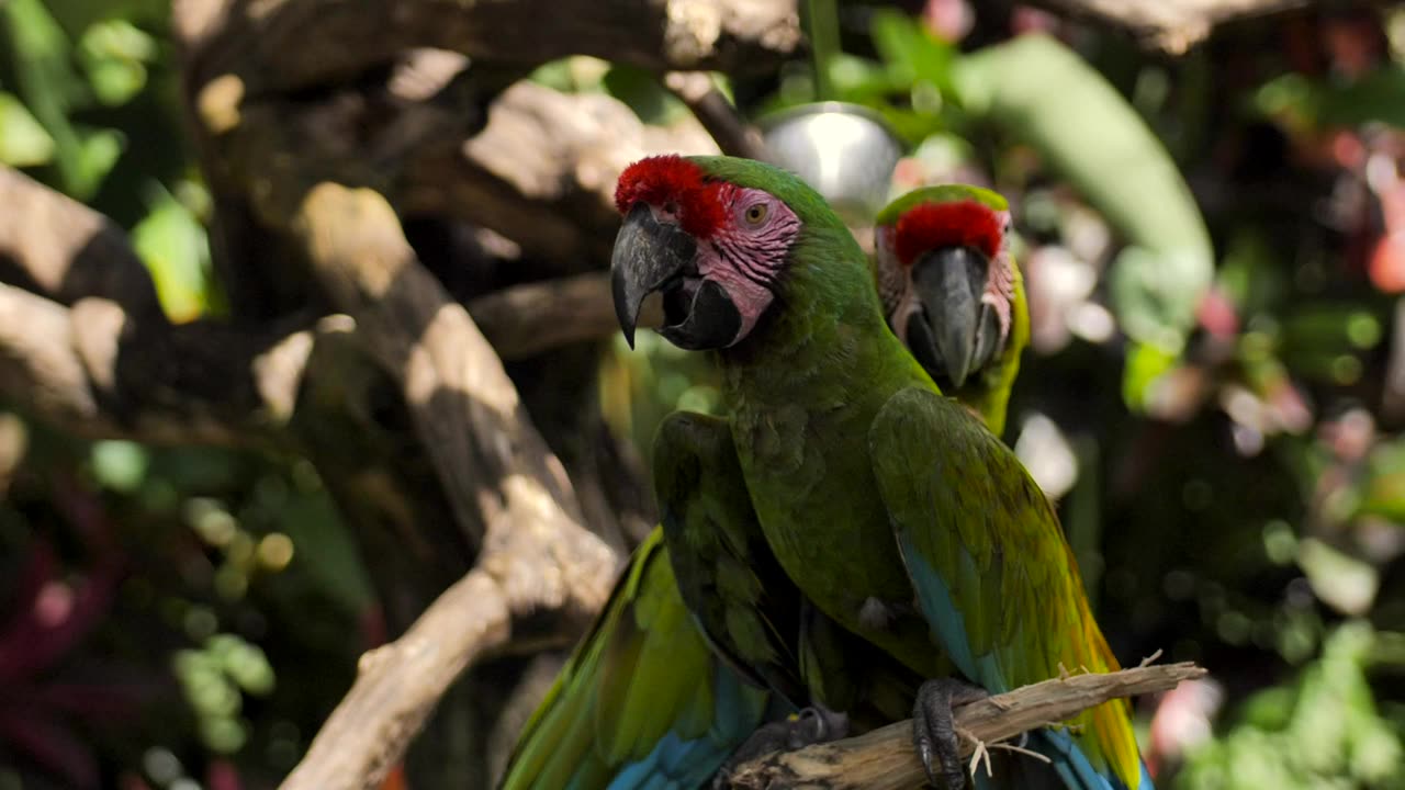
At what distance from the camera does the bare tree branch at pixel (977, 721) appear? 3.6 feet.
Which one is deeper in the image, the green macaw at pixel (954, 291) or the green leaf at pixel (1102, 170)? The green leaf.
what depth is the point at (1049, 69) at 7.0 feet.
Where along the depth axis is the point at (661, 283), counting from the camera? 3.7 feet.
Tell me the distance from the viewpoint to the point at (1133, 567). 8.5 feet.
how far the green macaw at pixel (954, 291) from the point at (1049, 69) 3.0 feet.
